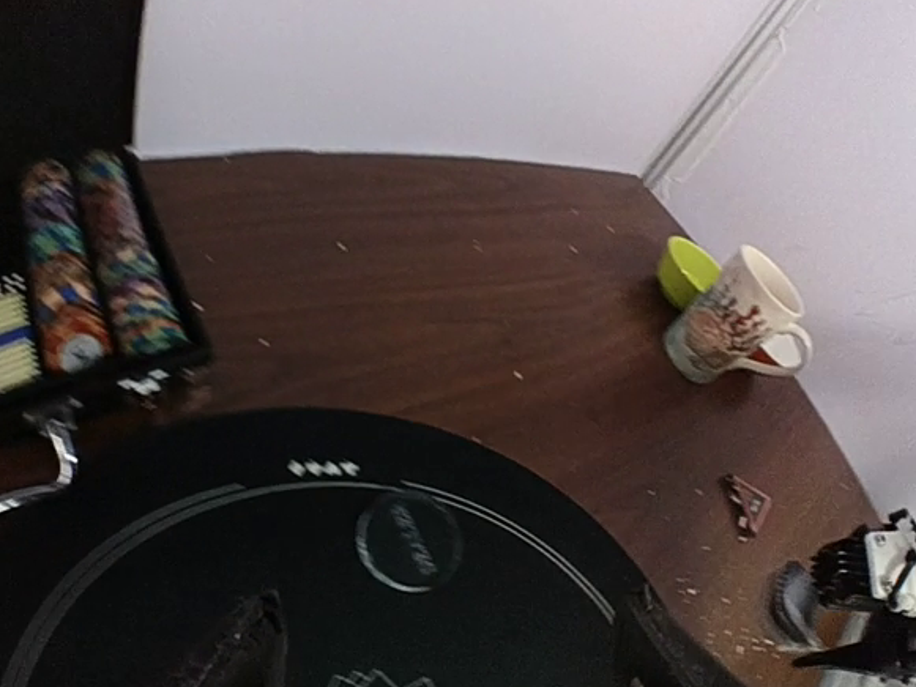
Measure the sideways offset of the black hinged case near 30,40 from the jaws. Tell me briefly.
Roughly 28.0 cm to the left.
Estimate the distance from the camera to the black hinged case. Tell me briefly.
Around 23.6 cm.
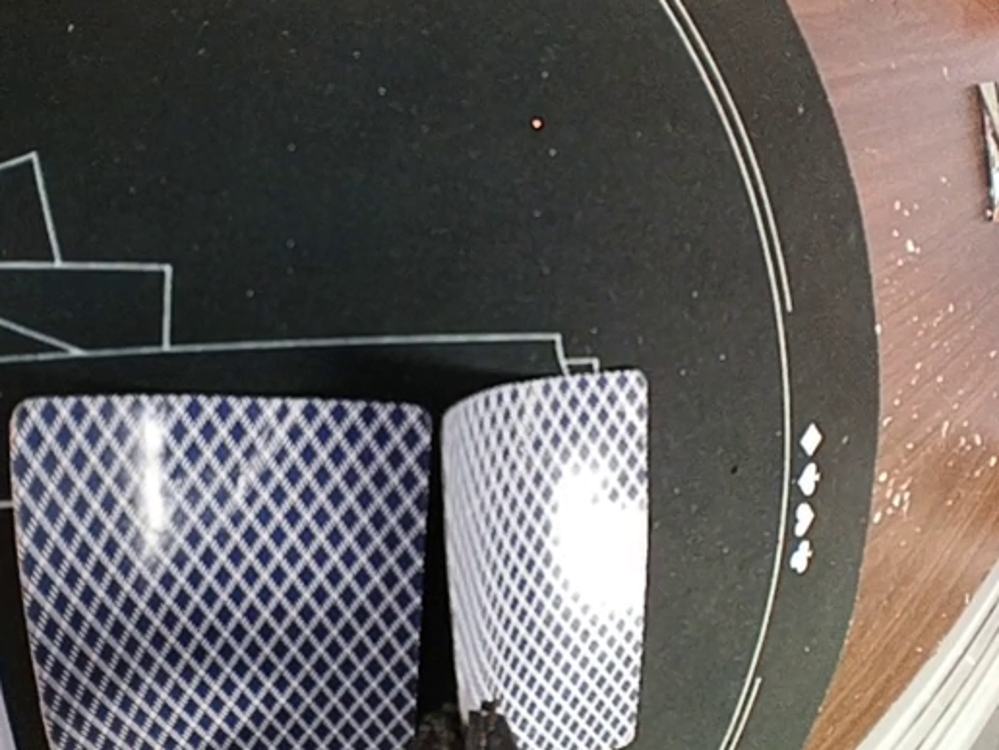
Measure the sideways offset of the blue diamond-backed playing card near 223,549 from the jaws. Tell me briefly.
Roughly 3.5 cm to the left.
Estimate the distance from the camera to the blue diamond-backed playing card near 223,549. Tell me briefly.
Around 8.6 cm.
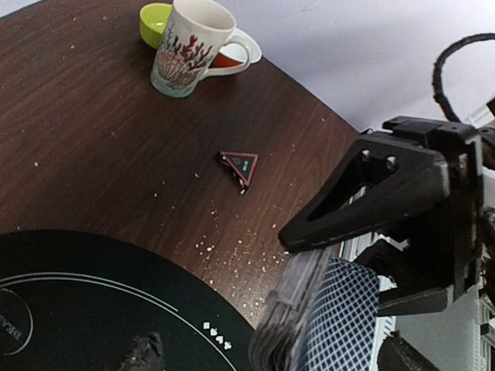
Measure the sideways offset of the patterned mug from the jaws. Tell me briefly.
Roughly 8.9 cm to the left.
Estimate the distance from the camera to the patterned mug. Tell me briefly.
Around 33.3 cm.
